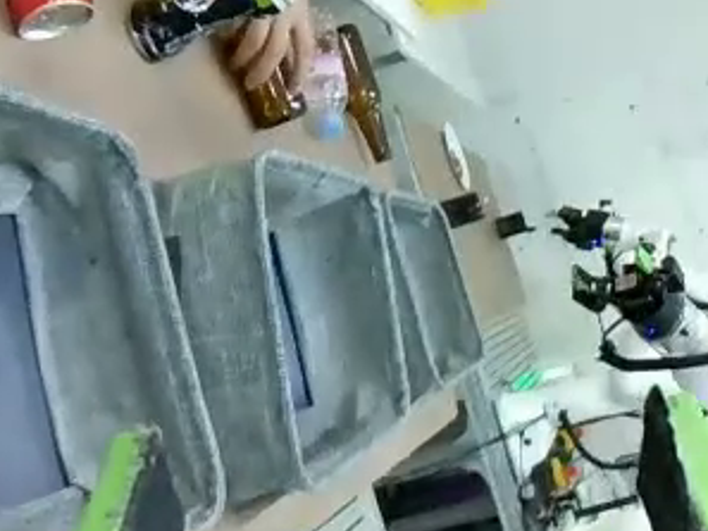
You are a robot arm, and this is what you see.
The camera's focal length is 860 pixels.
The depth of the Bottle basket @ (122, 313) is forty-eight centimetres.
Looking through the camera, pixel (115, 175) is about forty-seven centimetres away.
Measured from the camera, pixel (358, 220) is seventy-eight centimetres away.
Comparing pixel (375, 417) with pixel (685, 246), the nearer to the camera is pixel (375, 417).
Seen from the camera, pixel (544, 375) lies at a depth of two hundred eighty-one centimetres.
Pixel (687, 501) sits twelve centimetres from the camera.
